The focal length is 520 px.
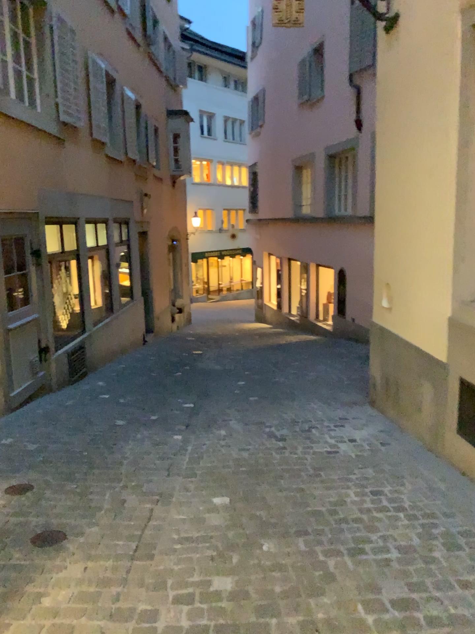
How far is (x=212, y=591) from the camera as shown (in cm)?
223

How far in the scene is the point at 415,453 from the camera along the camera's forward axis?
12.6ft

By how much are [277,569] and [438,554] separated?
771 mm

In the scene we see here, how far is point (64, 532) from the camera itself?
9.21 ft

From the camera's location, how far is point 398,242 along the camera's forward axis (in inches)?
176

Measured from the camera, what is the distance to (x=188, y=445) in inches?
166

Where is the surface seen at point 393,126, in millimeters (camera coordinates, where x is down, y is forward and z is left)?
(-1566, 4453, -1339)

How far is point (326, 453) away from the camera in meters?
3.91

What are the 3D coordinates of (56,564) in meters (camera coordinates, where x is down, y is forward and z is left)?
(1.21, 2.49, 0.86)

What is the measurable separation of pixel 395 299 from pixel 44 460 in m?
3.15

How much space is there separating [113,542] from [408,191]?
3304mm

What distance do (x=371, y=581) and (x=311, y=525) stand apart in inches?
22.3

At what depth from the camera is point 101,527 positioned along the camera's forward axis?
2865 mm

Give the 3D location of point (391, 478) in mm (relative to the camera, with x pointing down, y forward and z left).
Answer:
(1091, 3395, -1004)

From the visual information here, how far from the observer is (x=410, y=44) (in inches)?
157

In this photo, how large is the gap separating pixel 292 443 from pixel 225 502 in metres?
1.16

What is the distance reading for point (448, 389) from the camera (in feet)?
11.7
